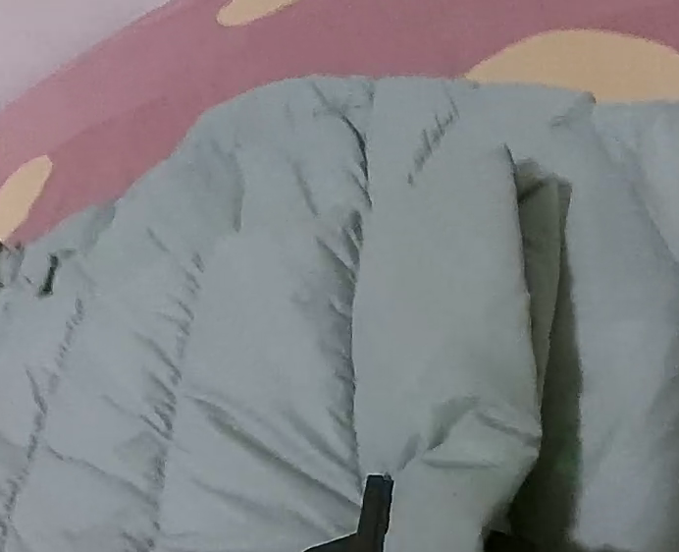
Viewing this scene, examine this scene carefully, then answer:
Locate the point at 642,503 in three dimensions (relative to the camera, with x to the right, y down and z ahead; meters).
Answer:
(0.051, 0.038, 0.088)

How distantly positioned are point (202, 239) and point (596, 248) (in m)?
0.140

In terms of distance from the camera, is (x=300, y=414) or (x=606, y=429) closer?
(x=606, y=429)

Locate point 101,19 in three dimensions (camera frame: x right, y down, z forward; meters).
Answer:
(-0.284, -0.303, 0.619)

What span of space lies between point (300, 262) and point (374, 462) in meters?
0.071

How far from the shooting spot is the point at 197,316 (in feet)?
0.575

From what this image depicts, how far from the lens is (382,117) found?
0.215m

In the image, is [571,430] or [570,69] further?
[570,69]

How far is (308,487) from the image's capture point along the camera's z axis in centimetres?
12.1

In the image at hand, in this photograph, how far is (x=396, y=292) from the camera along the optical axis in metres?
0.136

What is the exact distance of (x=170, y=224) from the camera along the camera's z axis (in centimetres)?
23.2

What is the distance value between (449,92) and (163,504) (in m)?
0.165

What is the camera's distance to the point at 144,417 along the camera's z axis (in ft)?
0.517

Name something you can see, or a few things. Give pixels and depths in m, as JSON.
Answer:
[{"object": "jacket", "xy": [214, 355], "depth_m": 0.161}]

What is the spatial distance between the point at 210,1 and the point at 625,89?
1.355ft

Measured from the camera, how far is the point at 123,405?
6.51 inches

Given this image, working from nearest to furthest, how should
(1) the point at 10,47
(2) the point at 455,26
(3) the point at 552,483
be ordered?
(3) the point at 552,483 < (2) the point at 455,26 < (1) the point at 10,47

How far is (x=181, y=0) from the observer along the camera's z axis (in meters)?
0.551
